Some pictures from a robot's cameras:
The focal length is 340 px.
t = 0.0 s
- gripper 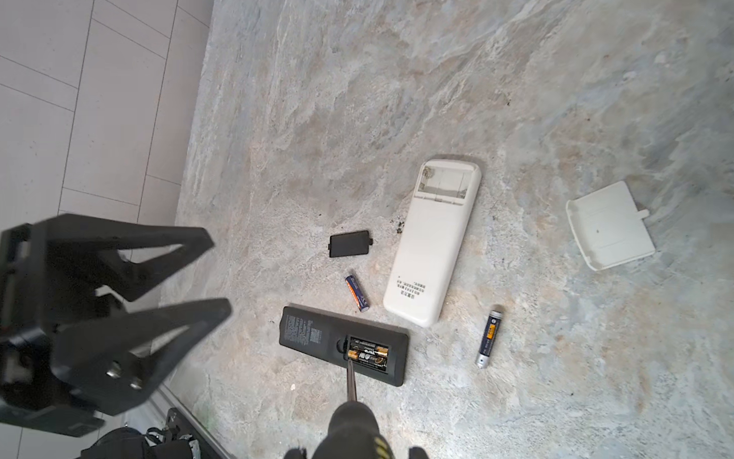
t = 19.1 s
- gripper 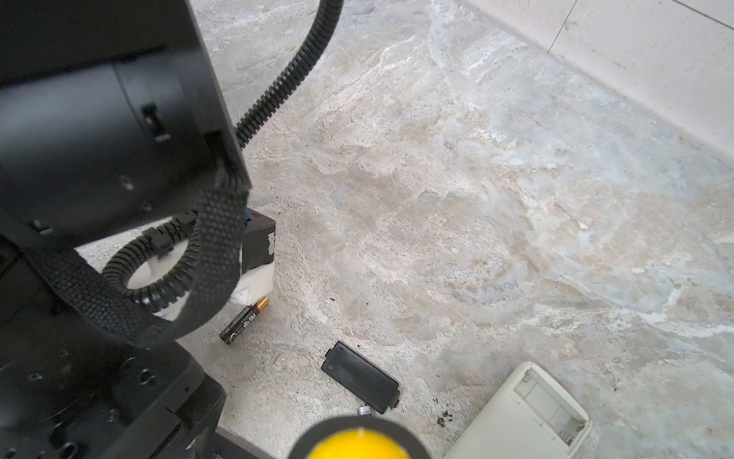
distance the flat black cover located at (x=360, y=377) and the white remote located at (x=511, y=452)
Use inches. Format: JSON {"result_in": 4.1}
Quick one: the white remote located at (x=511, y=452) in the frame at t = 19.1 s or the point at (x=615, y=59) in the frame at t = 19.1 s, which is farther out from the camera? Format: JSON {"result": "point at (x=615, y=59) in the frame at t = 19.1 s"}
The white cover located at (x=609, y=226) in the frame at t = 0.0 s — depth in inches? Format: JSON {"result_in": 9.4}
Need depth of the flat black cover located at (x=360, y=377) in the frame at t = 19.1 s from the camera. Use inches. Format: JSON {"result_in": 9.3}
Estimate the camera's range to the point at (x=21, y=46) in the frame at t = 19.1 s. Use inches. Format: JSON {"result_in": 2.5}
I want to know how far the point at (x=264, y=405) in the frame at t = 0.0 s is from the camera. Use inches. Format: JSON {"result_in": 16.1}
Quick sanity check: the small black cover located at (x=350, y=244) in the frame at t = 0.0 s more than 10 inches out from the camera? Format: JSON {"result": true}
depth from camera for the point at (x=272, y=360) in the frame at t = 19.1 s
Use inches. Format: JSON {"result_in": 9.4}
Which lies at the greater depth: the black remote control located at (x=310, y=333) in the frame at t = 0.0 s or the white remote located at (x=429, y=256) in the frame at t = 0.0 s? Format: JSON {"result": "black remote control"}
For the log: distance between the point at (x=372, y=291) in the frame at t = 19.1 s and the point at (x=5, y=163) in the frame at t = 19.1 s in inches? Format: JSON {"result_in": 8.9}
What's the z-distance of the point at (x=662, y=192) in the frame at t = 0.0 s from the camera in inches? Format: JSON {"result_in": 9.0}
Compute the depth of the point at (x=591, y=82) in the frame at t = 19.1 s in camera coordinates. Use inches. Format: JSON {"result_in": 17.0}
